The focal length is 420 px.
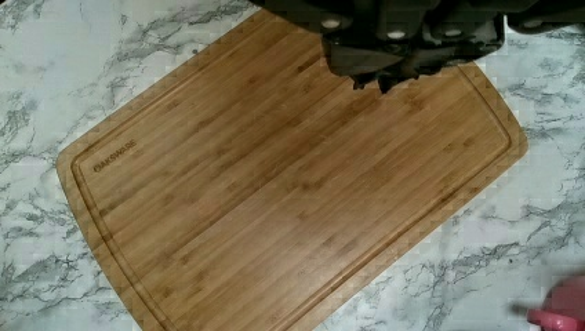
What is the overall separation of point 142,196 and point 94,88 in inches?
5.56

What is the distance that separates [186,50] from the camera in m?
0.481

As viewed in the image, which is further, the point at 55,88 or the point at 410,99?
the point at 55,88

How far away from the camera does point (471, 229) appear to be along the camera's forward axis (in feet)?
1.368

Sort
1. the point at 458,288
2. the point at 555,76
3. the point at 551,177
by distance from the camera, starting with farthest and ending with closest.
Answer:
the point at 555,76 → the point at 551,177 → the point at 458,288

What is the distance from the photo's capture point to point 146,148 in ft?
1.446

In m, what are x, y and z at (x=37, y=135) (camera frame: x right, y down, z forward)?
(-0.280, -0.027, 0.458)

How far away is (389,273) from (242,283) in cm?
14.1

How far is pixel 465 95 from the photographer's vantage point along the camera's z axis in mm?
439

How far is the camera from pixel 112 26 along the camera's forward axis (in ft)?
1.611

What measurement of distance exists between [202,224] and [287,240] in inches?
3.39

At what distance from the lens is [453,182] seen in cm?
42.1

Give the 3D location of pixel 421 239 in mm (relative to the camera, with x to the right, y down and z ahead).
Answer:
(118, 76, 412)

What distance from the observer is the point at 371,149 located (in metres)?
0.429

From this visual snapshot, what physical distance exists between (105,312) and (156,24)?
314 millimetres

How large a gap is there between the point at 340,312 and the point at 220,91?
25.3cm

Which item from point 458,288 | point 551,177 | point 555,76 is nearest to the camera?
point 458,288

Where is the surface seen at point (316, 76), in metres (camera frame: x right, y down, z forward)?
(0.019, -0.089, 0.449)

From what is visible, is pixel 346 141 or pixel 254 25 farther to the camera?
pixel 254 25

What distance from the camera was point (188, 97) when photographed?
0.451m

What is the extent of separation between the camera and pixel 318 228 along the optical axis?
0.415 meters

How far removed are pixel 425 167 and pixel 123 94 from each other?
0.333 meters
